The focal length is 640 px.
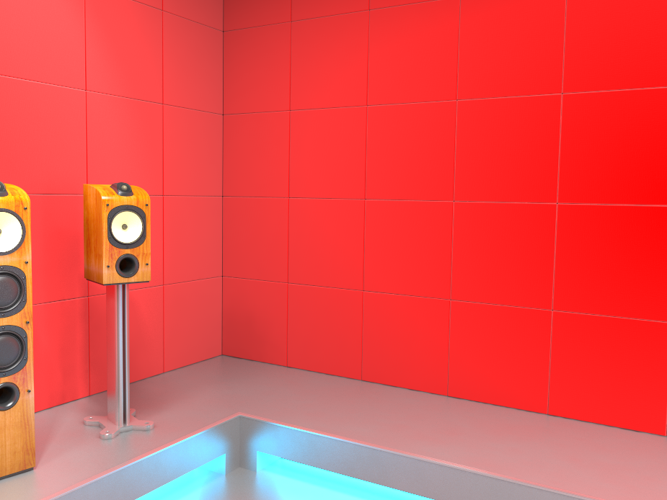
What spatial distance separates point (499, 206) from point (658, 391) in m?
1.07

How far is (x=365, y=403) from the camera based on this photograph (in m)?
3.15

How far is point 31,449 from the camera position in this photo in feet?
7.63

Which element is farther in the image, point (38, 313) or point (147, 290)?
point (147, 290)

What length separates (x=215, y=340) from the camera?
3.99 m

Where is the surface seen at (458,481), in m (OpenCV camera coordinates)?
(0.48, 0.88, 2.43)

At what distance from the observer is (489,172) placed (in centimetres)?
310

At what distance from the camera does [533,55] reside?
2.96m

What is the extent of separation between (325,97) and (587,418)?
211 cm

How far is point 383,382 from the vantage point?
3.47m

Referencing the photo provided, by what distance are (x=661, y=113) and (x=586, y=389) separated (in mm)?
1261

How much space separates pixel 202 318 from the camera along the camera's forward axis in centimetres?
387

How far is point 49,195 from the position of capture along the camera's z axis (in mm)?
2929

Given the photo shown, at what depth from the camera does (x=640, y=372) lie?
281 centimetres

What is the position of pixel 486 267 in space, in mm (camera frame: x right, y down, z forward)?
(750, 87, 3137)

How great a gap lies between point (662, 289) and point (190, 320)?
250 centimetres

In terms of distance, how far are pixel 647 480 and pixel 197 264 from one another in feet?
8.39

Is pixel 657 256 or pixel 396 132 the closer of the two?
pixel 657 256

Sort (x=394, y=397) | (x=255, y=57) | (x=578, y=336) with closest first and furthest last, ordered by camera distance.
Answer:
1. (x=578, y=336)
2. (x=394, y=397)
3. (x=255, y=57)

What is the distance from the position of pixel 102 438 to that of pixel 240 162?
184cm

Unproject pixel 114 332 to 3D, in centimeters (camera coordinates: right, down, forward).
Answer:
(-93, 35, 271)

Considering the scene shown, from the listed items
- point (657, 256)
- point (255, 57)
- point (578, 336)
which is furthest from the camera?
point (255, 57)

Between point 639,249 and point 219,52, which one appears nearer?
point 639,249
